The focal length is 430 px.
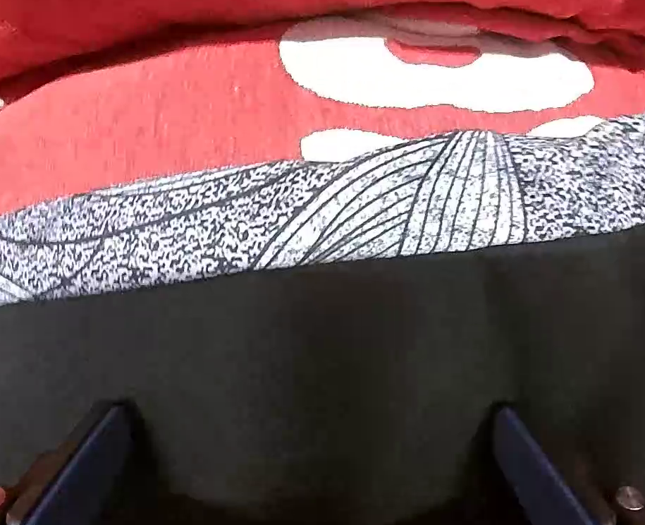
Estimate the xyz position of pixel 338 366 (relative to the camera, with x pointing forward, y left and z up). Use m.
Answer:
(0.112, -0.004, -0.027)

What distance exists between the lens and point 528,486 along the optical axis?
8.3 cm

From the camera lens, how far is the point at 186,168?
0.452ft

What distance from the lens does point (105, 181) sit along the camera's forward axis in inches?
5.46

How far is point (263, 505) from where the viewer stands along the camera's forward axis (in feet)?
0.34

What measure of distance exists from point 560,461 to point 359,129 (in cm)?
11.2

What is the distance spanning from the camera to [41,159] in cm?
14.4

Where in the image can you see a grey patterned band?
[376, 214]

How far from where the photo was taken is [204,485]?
105 millimetres

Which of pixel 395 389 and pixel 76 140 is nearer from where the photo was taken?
pixel 395 389

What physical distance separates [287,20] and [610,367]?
16.3 cm

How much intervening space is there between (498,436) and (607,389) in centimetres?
3.8

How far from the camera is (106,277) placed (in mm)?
119

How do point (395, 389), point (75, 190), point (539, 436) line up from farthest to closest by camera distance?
point (75, 190)
point (395, 389)
point (539, 436)

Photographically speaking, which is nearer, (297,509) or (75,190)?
(297,509)

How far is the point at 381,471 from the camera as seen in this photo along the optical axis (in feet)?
0.34

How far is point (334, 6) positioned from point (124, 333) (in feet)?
0.42

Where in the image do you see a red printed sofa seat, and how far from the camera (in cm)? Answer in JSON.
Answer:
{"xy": [178, 130], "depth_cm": 14.2}

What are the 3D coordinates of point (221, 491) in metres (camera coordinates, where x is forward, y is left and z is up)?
(0.104, 0.027, -0.062)
